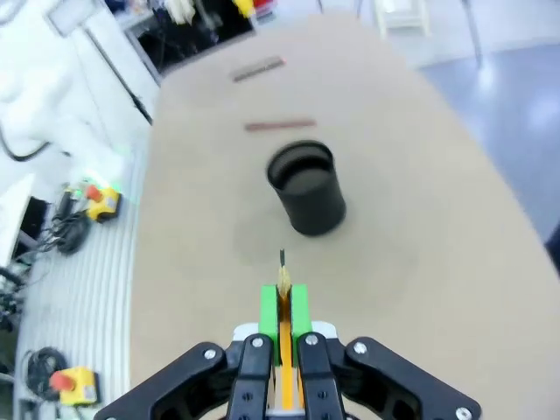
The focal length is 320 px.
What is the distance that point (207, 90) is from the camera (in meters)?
0.737

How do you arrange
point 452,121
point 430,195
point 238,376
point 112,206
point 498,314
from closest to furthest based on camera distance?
1. point 238,376
2. point 498,314
3. point 430,195
4. point 452,121
5. point 112,206

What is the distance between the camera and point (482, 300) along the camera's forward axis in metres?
0.312

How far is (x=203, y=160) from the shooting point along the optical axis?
591 millimetres

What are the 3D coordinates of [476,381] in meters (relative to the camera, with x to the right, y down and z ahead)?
(0.213, 0.177, 0.267)

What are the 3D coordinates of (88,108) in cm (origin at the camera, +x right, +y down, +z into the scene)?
(-104.6, -60.3, 144.6)

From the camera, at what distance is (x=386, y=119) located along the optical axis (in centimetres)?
50.6

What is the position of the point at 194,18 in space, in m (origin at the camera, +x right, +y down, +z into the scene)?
(-0.526, -1.233, 1.636)

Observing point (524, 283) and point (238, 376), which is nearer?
point (238, 376)

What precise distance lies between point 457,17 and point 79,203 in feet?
10.966

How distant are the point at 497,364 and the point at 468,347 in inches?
1.67

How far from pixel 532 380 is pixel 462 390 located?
0.090 m

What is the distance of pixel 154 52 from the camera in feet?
9.930

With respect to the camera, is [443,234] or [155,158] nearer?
[443,234]

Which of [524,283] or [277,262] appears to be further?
[277,262]

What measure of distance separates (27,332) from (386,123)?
1068 mm

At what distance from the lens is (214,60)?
82.2cm

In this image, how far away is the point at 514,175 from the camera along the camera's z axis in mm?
1369

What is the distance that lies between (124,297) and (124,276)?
5.6 centimetres

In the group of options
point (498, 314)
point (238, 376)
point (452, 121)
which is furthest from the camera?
point (452, 121)

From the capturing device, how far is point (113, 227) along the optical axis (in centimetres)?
78.4

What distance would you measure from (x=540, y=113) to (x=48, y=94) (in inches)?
98.32

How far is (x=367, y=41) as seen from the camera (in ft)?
2.158
